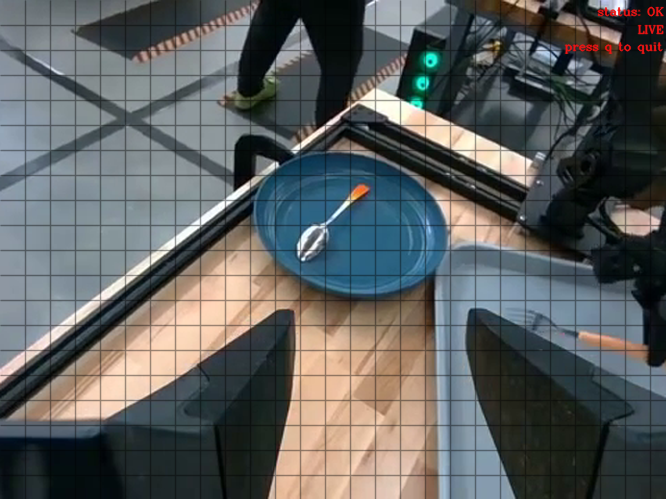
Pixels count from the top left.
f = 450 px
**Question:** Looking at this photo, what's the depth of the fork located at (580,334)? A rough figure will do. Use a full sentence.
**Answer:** The range from the camera to the fork located at (580,334) is 0.5 meters.

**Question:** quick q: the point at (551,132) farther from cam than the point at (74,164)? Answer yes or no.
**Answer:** Yes.

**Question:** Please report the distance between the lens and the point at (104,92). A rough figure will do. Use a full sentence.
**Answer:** Relative to the camera, the point at (104,92) sits at a depth of 2.3 meters.

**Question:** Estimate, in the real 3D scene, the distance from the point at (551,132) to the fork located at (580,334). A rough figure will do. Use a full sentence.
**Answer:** Between the point at (551,132) and the fork located at (580,334), the distance is 2.3 meters.

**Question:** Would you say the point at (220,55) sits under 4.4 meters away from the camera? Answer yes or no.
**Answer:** Yes.

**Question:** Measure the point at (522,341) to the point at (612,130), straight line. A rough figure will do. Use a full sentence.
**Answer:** From the point at (522,341) to the point at (612,130) it is 0.6 meters.

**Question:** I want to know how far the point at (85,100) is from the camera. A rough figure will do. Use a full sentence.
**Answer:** The point at (85,100) has a depth from the camera of 2.2 meters.

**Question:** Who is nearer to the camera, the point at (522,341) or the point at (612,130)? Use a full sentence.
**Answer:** The nearer to the camera, of the point at (522,341) and the point at (612,130), is the point at (522,341).

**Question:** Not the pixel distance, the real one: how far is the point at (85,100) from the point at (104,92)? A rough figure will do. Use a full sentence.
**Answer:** Going straight from the point at (85,100) to the point at (104,92) covers 0.1 meters.

